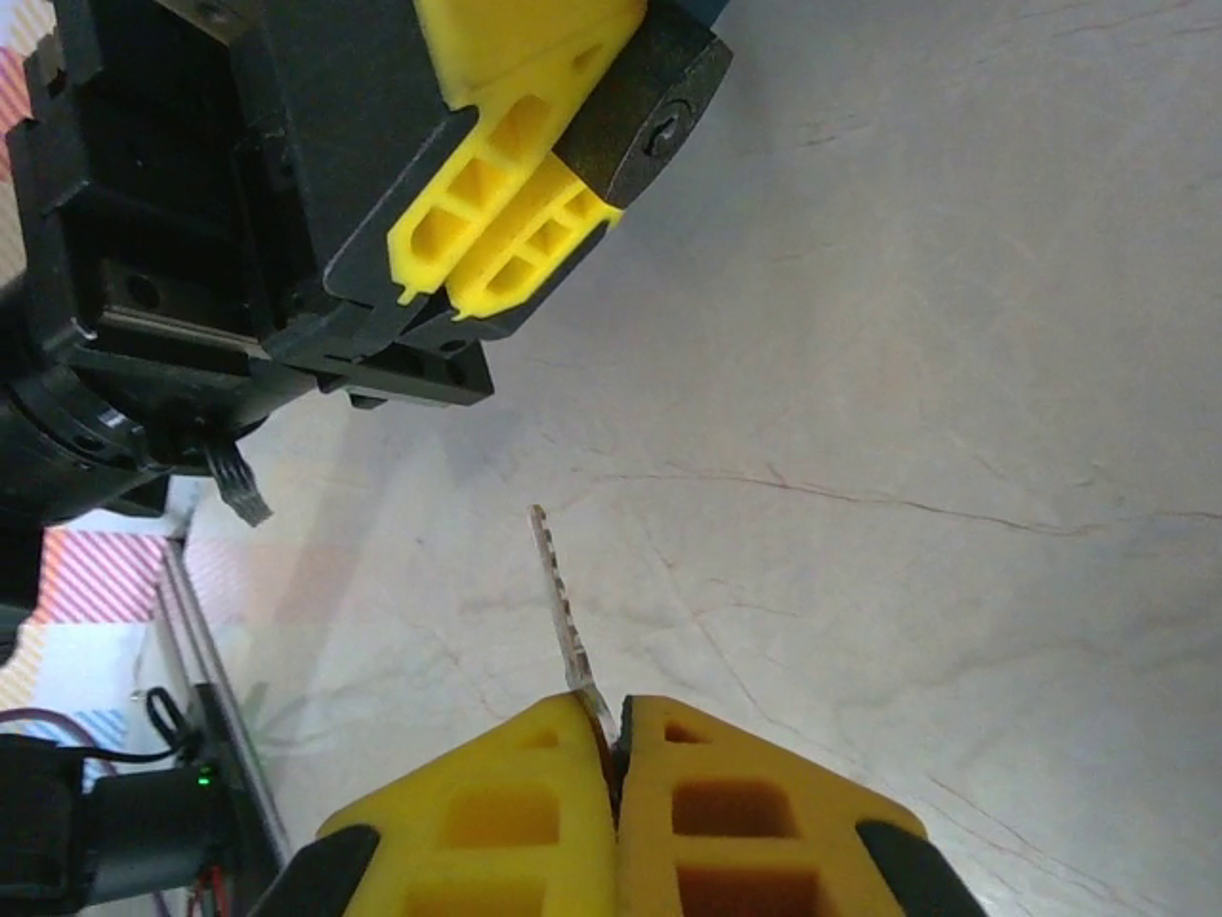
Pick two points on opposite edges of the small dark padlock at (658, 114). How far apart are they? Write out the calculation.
Physical span ≈ 1.8 cm
Edges: (606, 80), (689, 134)
Span in the image = sqrt((689 - 606)^2 + (134 - 80)^2) = 99 px
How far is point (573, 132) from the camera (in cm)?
13.2
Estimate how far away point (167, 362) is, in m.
0.128
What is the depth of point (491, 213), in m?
0.133
